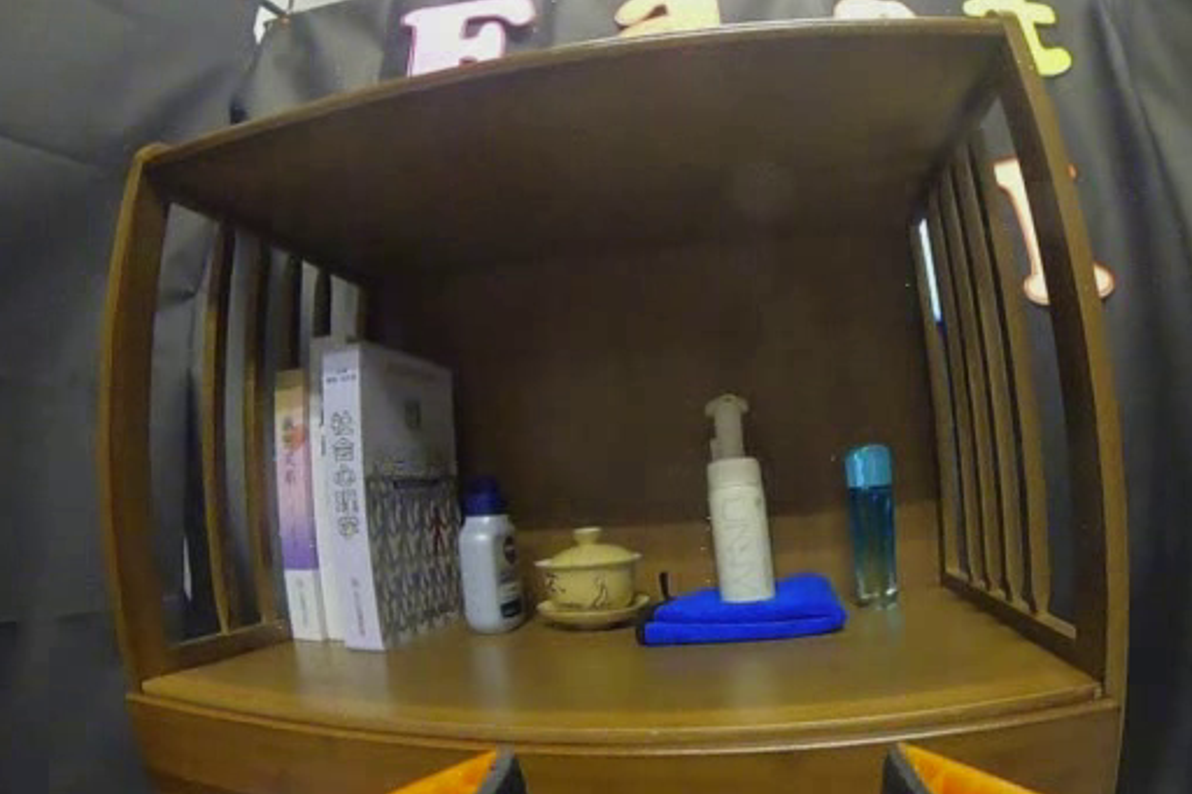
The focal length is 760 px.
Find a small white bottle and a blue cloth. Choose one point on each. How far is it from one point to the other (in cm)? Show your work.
Small white bottle: pixel (490, 536), depth ≈ 56.7 cm
Blue cloth: pixel (802, 611), depth ≈ 50.3 cm
Offset in the image plane ≈ 23.6 cm
Depth offset = 56.7 - 50.3 = 6.4 cm
Distance = √(offset in the image plane² + depth offset²) = √(23.6² + 6.4²) = 24.5 cm
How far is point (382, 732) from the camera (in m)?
0.330
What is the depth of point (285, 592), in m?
0.525
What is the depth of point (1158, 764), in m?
0.995
